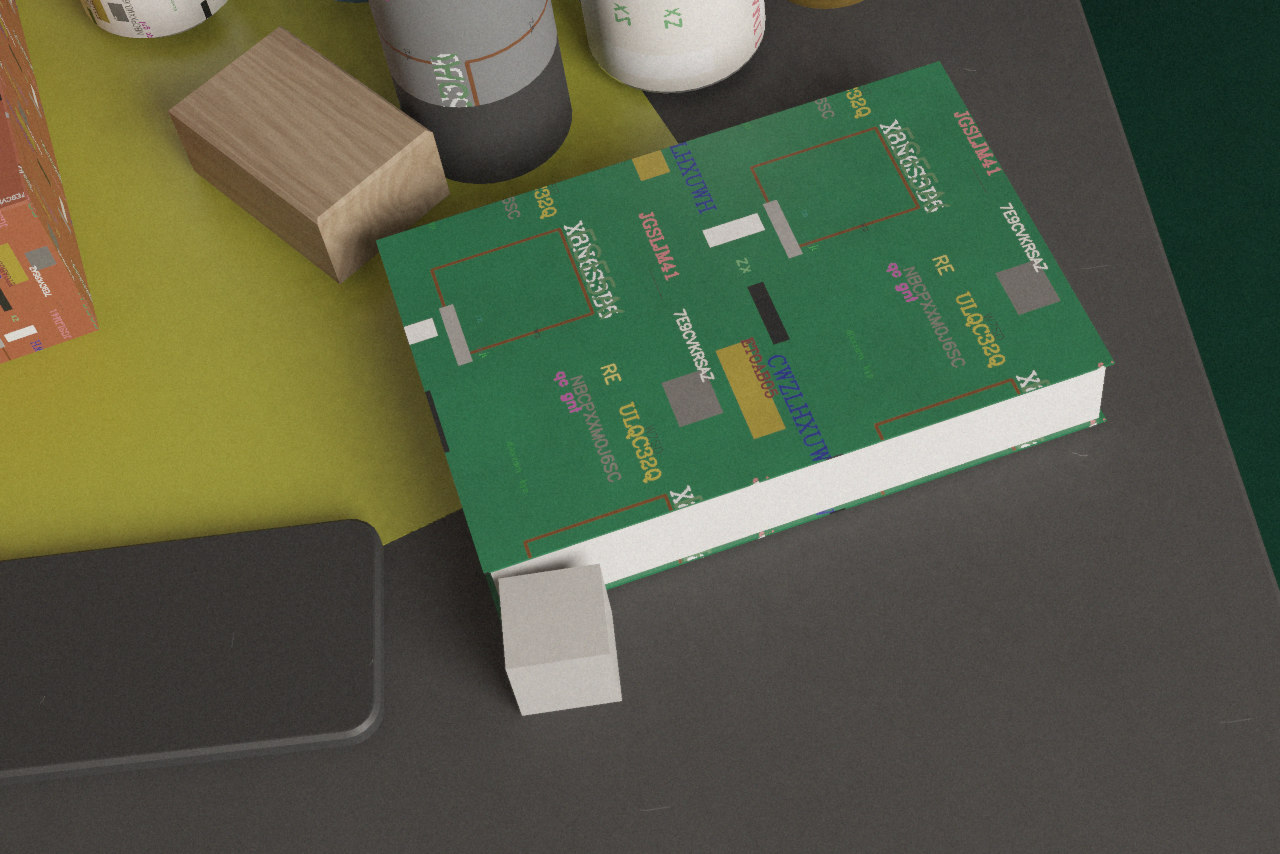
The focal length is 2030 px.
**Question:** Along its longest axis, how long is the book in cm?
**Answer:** 20.0

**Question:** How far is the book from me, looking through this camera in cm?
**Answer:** 63.4

